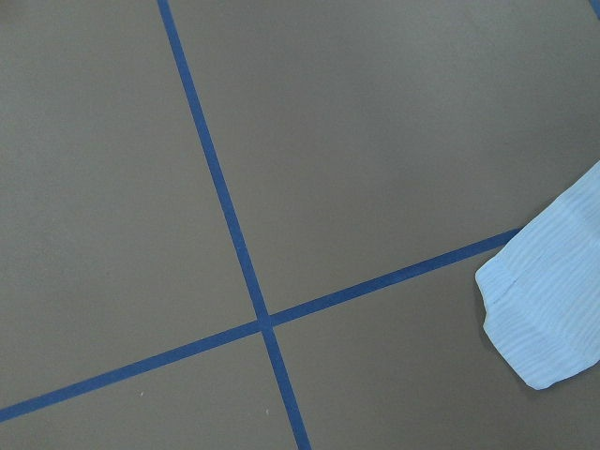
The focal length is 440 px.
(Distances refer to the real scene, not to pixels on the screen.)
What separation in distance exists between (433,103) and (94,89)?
12.40 inches

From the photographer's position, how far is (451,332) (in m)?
0.360

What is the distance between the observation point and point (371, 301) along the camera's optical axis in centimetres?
36.6

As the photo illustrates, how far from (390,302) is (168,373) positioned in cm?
19.3

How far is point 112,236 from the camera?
0.380 meters

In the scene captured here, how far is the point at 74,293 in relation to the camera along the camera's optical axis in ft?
1.217

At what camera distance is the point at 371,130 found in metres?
0.395

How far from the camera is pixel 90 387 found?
1.169 feet

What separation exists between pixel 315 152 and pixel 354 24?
134 mm

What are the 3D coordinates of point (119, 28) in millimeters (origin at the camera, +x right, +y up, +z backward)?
(-174, 192, -419)

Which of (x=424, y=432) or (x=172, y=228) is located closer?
(x=424, y=432)

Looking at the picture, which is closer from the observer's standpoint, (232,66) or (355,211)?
(355,211)

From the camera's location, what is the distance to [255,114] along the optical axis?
0.400 meters

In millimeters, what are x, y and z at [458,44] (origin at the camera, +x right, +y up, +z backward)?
(149, 173, -411)

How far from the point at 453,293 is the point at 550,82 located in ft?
0.717

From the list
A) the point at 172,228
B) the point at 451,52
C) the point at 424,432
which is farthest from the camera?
the point at 451,52

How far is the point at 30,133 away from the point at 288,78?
243mm

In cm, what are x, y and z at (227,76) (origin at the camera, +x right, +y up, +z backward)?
(-6.8, 14.1, -40.8)

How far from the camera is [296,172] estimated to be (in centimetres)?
38.9

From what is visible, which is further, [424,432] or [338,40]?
[338,40]

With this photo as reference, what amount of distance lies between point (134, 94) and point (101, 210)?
0.371 ft

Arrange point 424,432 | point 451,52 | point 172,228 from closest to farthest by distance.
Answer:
point 424,432
point 172,228
point 451,52

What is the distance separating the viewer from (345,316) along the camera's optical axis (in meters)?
0.364
